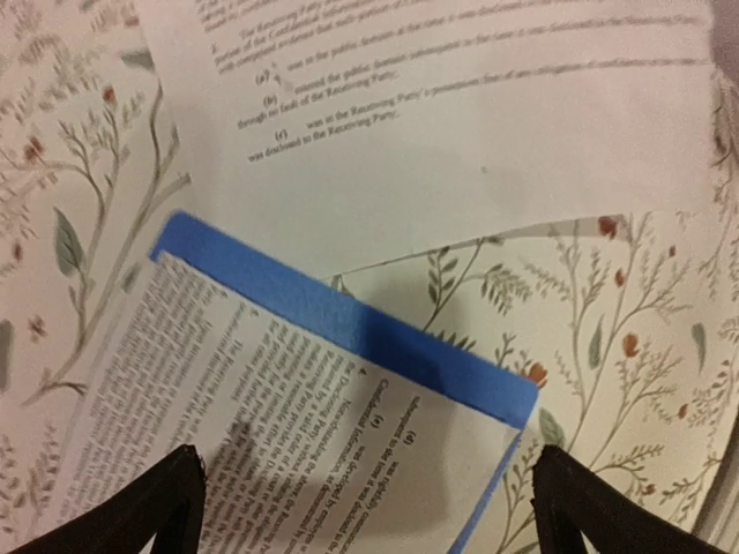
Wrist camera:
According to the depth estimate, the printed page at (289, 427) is 13 cm from the camera.
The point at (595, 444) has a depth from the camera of 14 cm.
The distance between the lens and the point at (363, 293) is 14 cm.
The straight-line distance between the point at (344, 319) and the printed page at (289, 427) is 4 cm.
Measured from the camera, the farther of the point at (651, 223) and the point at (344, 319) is the point at (651, 223).
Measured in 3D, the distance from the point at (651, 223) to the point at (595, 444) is 11 cm.
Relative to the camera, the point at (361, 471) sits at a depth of 13 cm.
